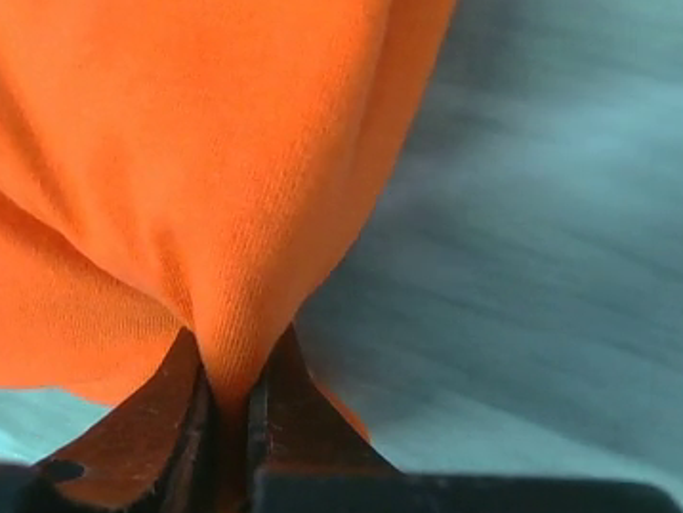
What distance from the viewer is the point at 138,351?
0.511 feet

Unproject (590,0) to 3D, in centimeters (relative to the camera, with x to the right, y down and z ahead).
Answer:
(3.3, -3.4, 10.3)

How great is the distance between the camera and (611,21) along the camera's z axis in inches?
4.07

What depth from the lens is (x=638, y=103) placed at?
0.108 meters

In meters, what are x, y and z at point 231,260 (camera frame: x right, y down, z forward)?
(-0.017, 0.001, 0.118)

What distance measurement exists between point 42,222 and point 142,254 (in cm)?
2.9

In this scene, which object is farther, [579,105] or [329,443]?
[579,105]

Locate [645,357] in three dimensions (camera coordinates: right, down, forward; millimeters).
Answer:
(49, 16, 127)

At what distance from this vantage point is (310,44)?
0.111 metres

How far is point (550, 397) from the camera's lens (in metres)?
0.138

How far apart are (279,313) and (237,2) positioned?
5.0 centimetres

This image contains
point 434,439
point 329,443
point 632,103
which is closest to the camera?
point 329,443

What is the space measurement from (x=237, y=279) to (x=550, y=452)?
2.75 inches

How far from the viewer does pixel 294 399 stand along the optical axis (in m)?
0.098

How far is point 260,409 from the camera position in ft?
0.310

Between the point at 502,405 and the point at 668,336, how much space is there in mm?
33

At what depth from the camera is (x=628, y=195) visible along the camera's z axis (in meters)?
0.114

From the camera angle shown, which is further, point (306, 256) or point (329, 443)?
point (306, 256)

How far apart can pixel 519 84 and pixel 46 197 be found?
0.090 metres

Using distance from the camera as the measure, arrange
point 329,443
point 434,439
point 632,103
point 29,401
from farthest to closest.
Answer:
point 29,401
point 434,439
point 632,103
point 329,443

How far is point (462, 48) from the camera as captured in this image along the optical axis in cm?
11.3

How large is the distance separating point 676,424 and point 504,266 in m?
0.039

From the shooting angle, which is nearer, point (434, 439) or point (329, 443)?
point (329, 443)
